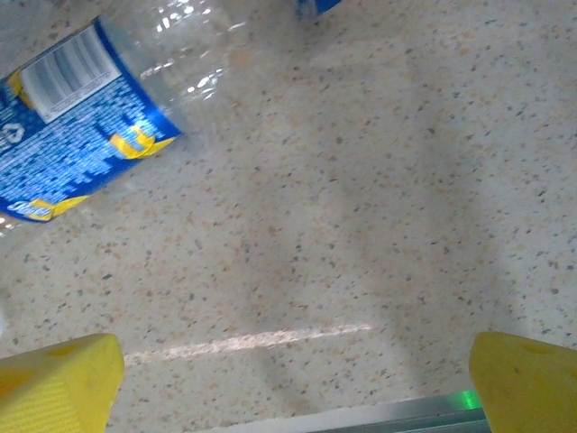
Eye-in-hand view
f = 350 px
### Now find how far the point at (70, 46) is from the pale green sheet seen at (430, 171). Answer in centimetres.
not in view

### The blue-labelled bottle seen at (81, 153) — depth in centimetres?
13.8 cm

